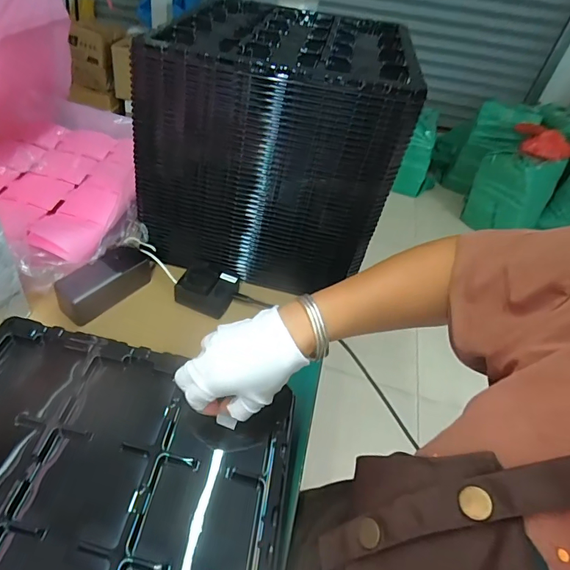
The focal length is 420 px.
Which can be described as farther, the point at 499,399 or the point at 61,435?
the point at 61,435

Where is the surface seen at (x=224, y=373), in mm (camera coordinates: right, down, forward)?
(-58, 81, 391)

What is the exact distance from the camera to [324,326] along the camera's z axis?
16.12 inches

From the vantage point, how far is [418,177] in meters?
2.764

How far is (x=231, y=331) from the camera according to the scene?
0.431 m

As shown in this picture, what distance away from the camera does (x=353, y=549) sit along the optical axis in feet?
0.974

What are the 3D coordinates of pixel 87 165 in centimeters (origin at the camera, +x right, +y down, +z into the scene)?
(-36.3, -21.8, 70.7)

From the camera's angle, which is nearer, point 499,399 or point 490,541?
point 490,541

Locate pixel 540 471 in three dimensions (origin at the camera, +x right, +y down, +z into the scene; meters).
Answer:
(0.131, 0.096, 0.246)

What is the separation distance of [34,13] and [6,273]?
1.775 feet

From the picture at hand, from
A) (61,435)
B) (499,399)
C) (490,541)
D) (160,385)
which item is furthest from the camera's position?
(160,385)

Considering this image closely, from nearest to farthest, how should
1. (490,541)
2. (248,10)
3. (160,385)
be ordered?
(490,541), (160,385), (248,10)

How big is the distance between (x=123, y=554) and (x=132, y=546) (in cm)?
1.0

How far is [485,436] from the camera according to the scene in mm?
280

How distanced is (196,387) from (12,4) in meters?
0.717

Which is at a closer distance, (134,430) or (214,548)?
(134,430)

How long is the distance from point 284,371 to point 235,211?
0.323 m

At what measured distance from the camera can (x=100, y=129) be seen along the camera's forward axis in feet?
2.655

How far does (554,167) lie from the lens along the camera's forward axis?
7.642 feet

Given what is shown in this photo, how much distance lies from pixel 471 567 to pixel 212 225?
51.9cm

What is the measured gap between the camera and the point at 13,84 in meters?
0.681

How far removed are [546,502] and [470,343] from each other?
0.143 meters

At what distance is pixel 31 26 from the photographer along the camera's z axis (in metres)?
0.697
